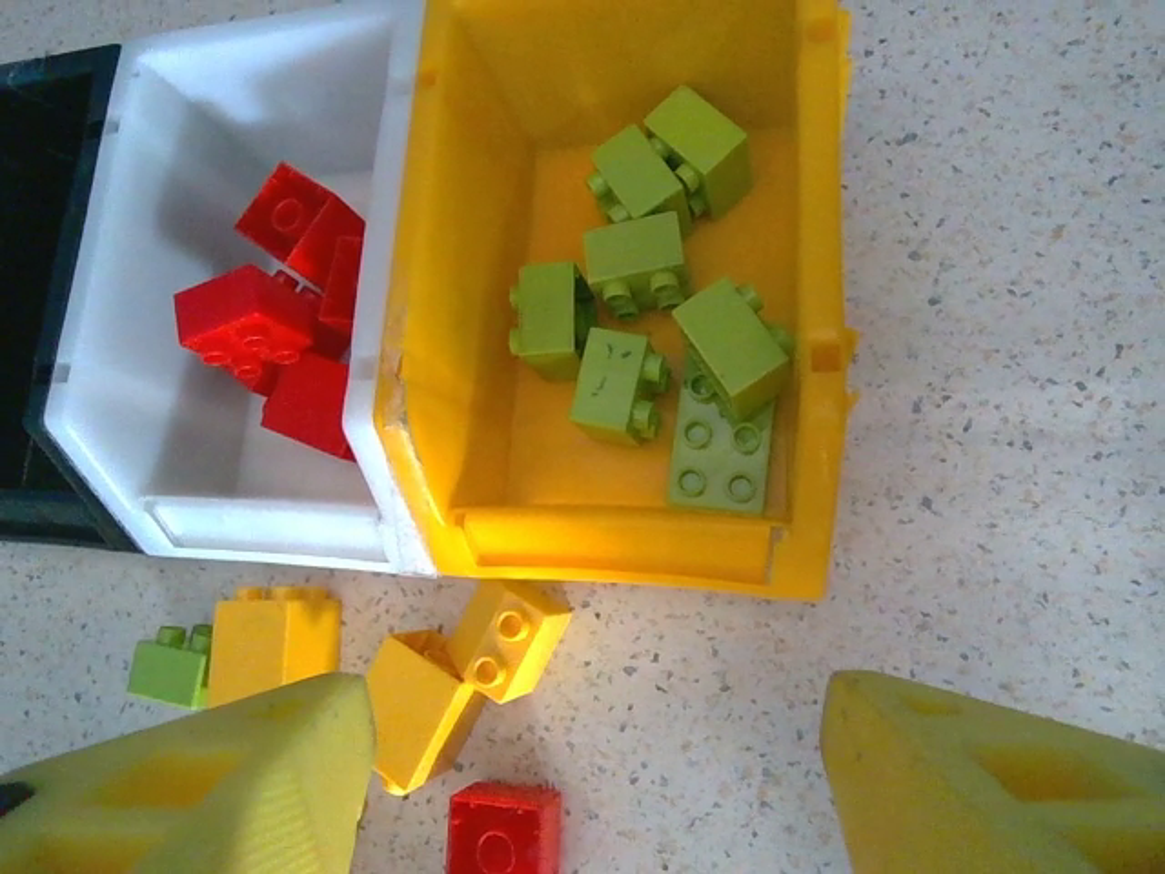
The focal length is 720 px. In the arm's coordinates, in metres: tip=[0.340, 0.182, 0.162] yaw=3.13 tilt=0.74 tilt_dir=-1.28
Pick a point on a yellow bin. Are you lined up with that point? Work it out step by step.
Yellow bin: pixel (621, 547)
Spot straight below the gripper: (713, 654)
Error right in the picture: about -0.021 m
Error up in the picture: about 0.032 m
Picture right, in the arm's axes = (cos(yaw), sin(yaw)) = (cos(3.13), sin(3.13)) = (-1.000, 0.012)
Picture up, in the arm's axes = (-sin(yaw), cos(yaw)) = (-0.012, -1.000)
Move = error right * picture right + error up * picture up = -0.021 * (-1.000, 0.012) + 0.032 * (-0.012, -1.000) = (0.021, -0.032) m
New position = tip + move = (0.340, 0.182) + (0.021, -0.032) = (0.361, 0.150) m
Length of the move = sqrt(0.021^2 + (-0.032)^2) = 0.038 m
Lined up (within 0.02 m)? 0.038 >= 0.02, so no
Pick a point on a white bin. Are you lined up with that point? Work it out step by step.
White bin: pixel (219, 108)
Spot straight below the gripper: (713, 654)
Error right in the picture: about -0.170 m
Error up in the picture: about 0.201 m
Picture right, in the arm's axes = (cos(yaw), sin(yaw)) = (cos(3.13), sin(3.13)) = (-1.000, 0.012)
Picture up, in the arm's axes = (-sin(yaw), cos(yaw)) = (-0.012, -1.000)
Move = error right * picture right + error up * picture up = -0.170 * (-1.000, 0.012) + 0.201 * (-0.012, -1.000) = (0.168, -0.203) m
New position = tip + move = (0.340, 0.182) + (0.168, -0.203) = (0.508, -0.021) m
Length of the move = sqrt(0.168^2 + (-0.203)^2) = 0.264 m
Lined up (within 0.02 m)? 0.264 >= 0.02, so no
